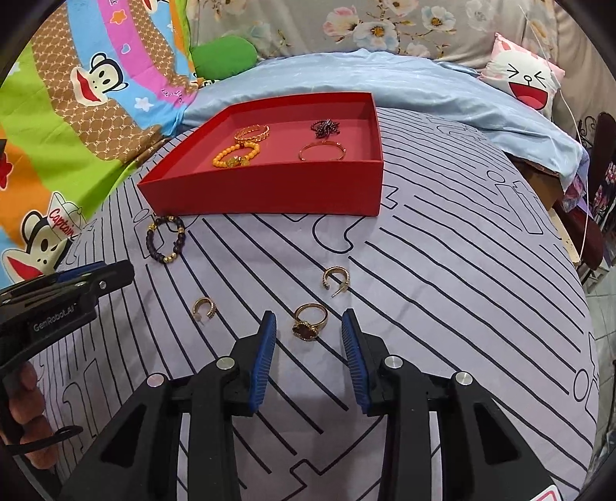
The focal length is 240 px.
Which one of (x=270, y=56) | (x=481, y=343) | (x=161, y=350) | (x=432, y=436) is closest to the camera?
(x=432, y=436)

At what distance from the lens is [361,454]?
89 mm

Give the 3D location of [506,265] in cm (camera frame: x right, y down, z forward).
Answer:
(15.4, 0.5, 13.9)

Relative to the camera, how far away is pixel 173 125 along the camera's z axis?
47.4 centimetres

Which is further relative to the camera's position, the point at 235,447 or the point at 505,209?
the point at 505,209

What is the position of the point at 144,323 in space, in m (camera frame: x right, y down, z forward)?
(-0.133, 0.051, 0.154)

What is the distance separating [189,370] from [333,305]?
0.340 feet

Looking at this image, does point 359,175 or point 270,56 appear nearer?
point 359,175

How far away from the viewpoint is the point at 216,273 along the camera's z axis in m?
0.175

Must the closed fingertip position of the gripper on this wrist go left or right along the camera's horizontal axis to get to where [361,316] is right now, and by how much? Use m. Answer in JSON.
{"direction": "right", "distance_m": 0.030}

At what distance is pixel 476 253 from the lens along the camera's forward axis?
0.151m

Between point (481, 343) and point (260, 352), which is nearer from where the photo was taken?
point (260, 352)

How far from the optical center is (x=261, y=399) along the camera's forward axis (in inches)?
2.97

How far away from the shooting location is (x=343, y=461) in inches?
3.45

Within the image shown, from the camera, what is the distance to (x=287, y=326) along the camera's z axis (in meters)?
0.142

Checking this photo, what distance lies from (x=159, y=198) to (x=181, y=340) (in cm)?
15.1

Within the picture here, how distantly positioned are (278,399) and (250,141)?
0.325 meters

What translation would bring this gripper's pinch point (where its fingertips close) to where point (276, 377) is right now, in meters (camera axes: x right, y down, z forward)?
(-0.020, 0.030, -0.007)

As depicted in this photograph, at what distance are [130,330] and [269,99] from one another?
14.64 inches

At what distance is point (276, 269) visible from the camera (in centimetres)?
16.9

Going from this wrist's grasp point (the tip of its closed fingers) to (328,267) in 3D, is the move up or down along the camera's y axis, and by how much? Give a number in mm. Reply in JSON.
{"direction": "up", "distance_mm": 31}

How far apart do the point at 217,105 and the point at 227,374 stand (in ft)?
1.996

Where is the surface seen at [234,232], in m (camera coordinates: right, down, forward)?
(-0.065, -0.023, 0.199)

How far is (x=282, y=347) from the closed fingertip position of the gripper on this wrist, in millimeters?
23

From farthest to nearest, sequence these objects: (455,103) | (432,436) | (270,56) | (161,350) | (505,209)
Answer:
(270,56) > (455,103) > (505,209) > (161,350) > (432,436)

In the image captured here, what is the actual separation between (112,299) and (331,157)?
280 millimetres

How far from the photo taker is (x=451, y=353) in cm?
11.3
